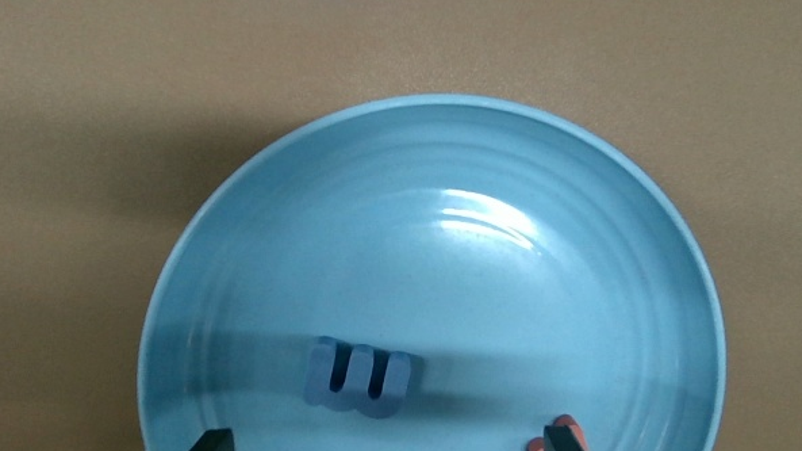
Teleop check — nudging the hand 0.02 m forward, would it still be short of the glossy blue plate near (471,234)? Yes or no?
Yes
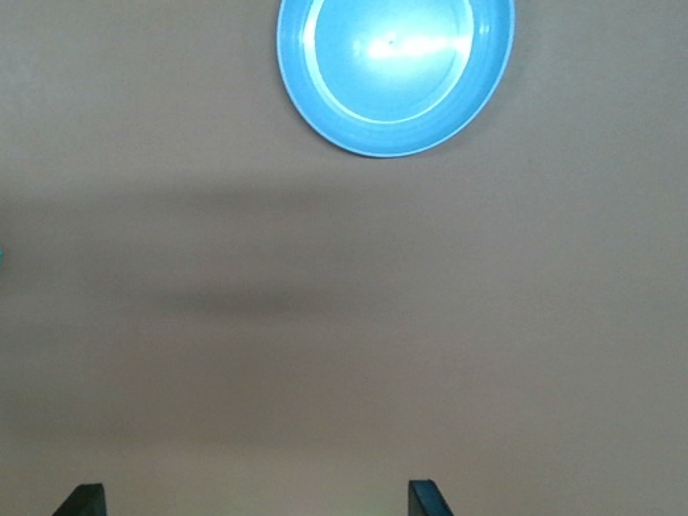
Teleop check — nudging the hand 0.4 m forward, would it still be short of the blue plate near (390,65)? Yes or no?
No
